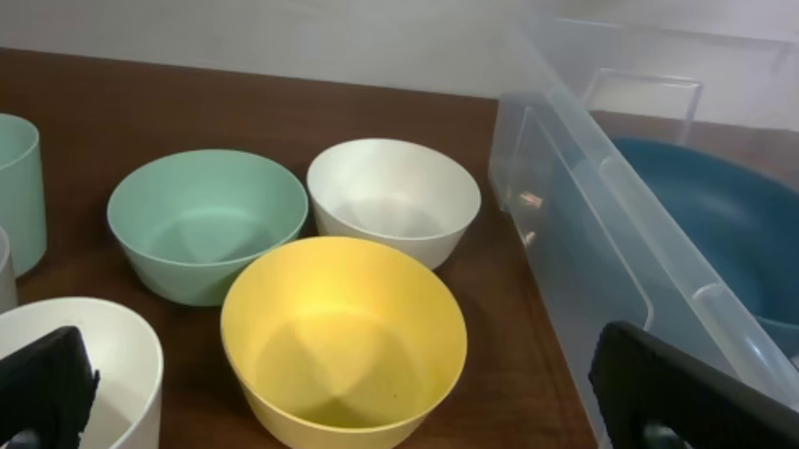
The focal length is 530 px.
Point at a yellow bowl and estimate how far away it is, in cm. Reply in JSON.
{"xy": [341, 316], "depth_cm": 30.7}
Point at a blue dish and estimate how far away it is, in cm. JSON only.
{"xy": [785, 252], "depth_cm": 36.0}
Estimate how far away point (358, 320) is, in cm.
30.6
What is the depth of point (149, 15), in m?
0.59
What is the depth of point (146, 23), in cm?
59.4
